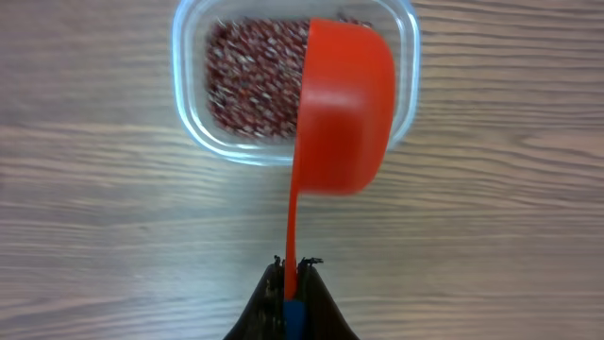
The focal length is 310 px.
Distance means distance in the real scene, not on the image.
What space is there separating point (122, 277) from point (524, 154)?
0.40 metres

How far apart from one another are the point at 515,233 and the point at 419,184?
0.381 feet

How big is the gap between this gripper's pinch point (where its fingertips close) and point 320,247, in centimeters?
20.4

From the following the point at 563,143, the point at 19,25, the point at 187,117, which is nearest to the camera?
the point at 187,117

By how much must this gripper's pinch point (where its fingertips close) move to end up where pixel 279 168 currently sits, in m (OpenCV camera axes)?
(-0.018, -0.035, 0.183)

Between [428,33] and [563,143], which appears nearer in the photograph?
[428,33]

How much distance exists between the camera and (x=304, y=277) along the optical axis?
3.20 inches

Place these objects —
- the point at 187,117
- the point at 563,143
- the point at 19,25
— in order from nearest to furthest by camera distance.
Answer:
1. the point at 187,117
2. the point at 19,25
3. the point at 563,143

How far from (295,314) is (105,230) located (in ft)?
0.91

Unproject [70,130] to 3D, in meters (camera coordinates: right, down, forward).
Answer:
(-0.197, -0.032, 0.261)

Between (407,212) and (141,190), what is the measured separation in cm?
24.7

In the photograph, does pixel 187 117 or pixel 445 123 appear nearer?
pixel 187 117

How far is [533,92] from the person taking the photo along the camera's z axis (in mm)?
281

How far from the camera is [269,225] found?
28.7 cm

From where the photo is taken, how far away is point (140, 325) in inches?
11.62

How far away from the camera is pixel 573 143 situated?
0.958ft

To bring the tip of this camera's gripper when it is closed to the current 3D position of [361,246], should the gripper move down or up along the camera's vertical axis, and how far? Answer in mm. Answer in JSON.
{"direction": "down", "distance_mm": 40}

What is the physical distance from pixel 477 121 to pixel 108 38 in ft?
1.08

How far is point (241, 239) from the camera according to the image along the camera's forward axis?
287 mm

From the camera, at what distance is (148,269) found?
0.939 feet

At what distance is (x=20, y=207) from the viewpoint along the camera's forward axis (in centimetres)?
26.9

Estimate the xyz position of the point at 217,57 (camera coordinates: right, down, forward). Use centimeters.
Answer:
(-6.0, -8.2, 22.5)

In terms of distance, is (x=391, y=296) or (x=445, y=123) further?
(x=391, y=296)

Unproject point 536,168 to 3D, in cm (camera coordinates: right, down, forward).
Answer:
(23.0, 0.0, 29.4)

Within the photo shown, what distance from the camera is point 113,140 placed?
0.26 metres

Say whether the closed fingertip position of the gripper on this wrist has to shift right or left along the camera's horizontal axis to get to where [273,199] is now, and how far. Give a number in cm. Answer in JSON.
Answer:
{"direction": "left", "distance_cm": 2.4}

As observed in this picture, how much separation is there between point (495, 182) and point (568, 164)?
7.4 cm
